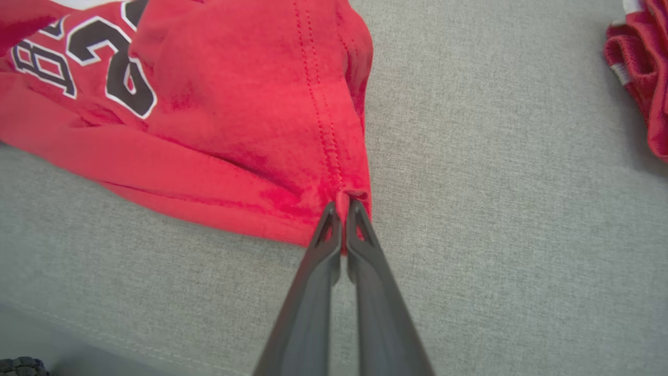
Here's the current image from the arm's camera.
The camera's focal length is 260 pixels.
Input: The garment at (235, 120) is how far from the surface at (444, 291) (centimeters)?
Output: They're about 14.7 cm apart.
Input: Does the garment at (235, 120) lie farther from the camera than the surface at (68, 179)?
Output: No.
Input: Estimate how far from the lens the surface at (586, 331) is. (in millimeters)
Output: Close to 147 mm.
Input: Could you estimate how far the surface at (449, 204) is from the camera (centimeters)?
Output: That's 16.2 cm.
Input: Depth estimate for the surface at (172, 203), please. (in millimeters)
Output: The depth is 137 mm.
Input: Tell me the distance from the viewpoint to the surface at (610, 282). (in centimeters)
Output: It's roughly 15.2 cm from the lens.
